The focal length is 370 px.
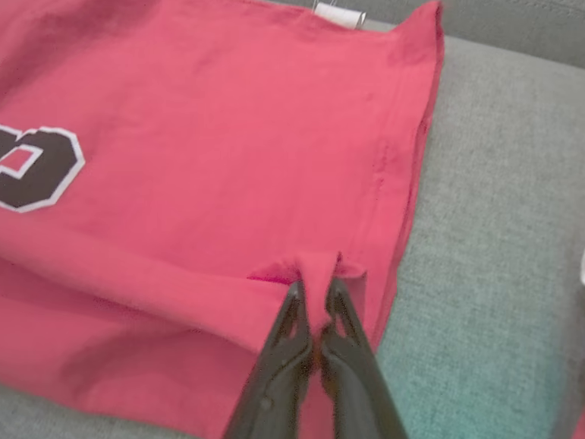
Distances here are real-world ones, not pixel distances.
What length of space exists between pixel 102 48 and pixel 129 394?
0.18m

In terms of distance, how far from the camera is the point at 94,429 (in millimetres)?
117

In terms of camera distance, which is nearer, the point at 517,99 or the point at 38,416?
the point at 38,416

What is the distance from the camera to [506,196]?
6.07 inches

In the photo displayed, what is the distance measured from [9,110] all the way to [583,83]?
0.993 ft

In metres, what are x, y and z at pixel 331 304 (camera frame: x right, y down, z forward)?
(0.010, 0.021, 0.092)

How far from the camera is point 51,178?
0.539 ft

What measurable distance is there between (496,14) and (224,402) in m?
0.36

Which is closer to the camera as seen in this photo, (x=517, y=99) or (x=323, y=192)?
(x=323, y=192)

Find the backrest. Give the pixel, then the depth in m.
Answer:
(509, 3), 0.307 m

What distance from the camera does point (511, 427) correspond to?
0.11m

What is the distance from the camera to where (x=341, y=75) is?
20.1 centimetres

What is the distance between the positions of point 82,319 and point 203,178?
0.234ft

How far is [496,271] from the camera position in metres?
0.14

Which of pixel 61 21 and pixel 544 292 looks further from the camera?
pixel 61 21

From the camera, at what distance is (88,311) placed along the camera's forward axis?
0.13 meters

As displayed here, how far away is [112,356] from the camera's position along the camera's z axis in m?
0.12

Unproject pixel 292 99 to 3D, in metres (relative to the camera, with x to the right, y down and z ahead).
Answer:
(0.000, -0.059, 0.191)
